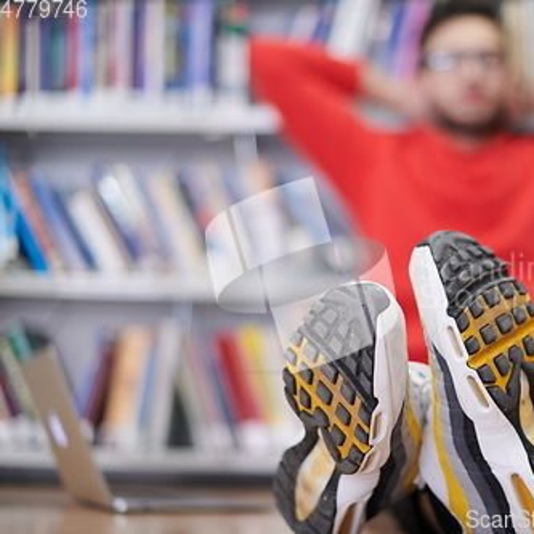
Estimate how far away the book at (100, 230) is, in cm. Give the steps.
Opposite edges: (74, 191), (115, 271)
True span ≈ 14.5 cm
Span in the image = sqrt((115 - 74)^2 + (271 - 191)^2) = 90 px
Focal length ≈ 1990 px
Distance from the camera = focal length * true span / span in the image = 1990 * 14.5 / 90 = 320.6 cm
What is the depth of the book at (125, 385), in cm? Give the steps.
Opposite edges: (135, 325), (116, 444)
True span ≈ 19.5 cm
Span in the image = sqrt((135 - 116)^2 + (444 - 325)^2) = 121 px
Distance from the camera = focal length * true span / span in the image = 1990 * 19.5 / 121 = 320.7 cm
